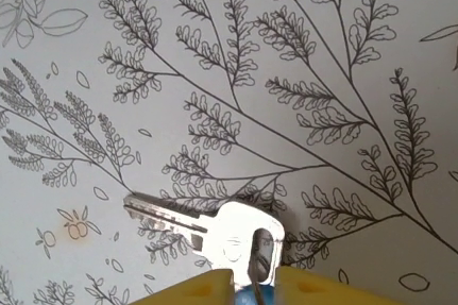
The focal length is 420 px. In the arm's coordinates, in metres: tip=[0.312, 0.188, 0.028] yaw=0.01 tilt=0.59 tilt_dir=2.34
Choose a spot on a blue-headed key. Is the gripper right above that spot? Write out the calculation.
Blue-headed key: pixel (224, 230)
Going straight down, the gripper lands at: (279, 263)
Error right in the picture ≈ -0.016 m
Error up in the picture ≈ 0.007 m
Picture right, in the arm's axes = (cos(yaw), sin(yaw)) = (cos(0.01), sin(0.01)) = (1.000, 0.010)
Picture up, in the arm's axes = (-sin(yaw), cos(yaw)) = (-0.010, 1.000)
Move = error right × picture right + error up × picture up = -0.016 × (1.000, 0.010) + 0.007 × (-0.010, 1.000) = (-0.016, 0.007) m
Target = tip + move = (0.312, 0.188) + (-0.016, 0.007) = (0.296, 0.195) m
Length of the move = √((-0.016)² + 0.007²) = 0.017 m
Lined up (within 0.02 m)? 0.017 < 0.02, so yes
